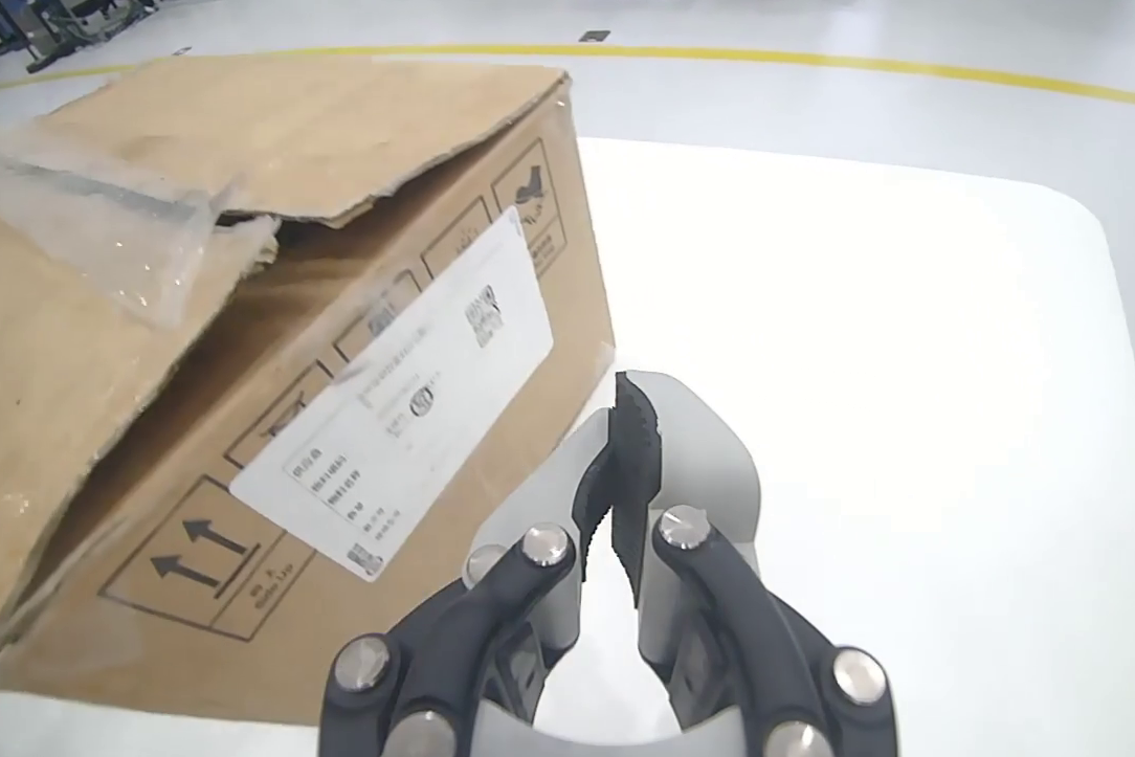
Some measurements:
(1) Along whichever side is longest, how long is the white label in cm? Tell me briefly.
Solution: 12.7 centimeters, roughly.
(2) Report the depth value at the white label. [cm] Tell me briefly.
Solution: 16.5 centimeters from the camera.
